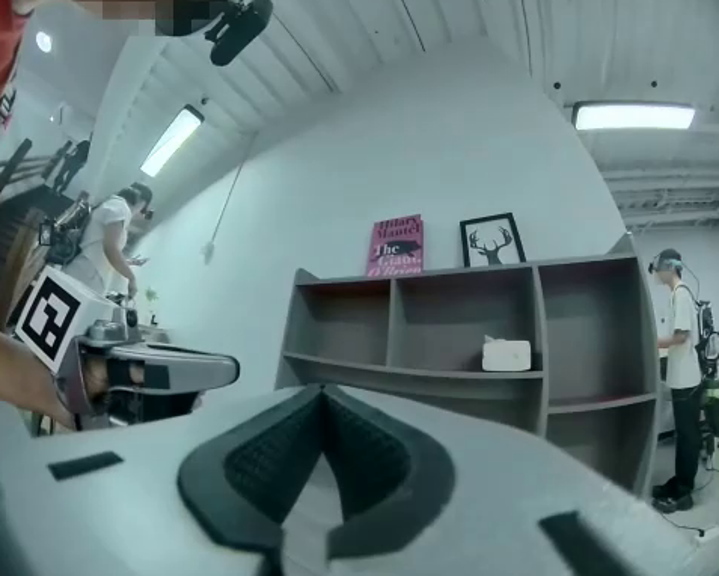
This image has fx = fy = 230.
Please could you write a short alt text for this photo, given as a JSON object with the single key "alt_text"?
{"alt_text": "Wide-angle view from a gripper with dark jaws, facing a grey shelving unit in a white room, with people wearing head-mounted gear on either side."}

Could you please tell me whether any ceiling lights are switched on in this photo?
Yes, there are bright ceiling lights switched on.

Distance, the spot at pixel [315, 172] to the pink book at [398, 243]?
approx. 69.0 cm

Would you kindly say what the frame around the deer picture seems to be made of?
It seems to be made of black plastic or painted wood, though it's hard to be certain from the photo.

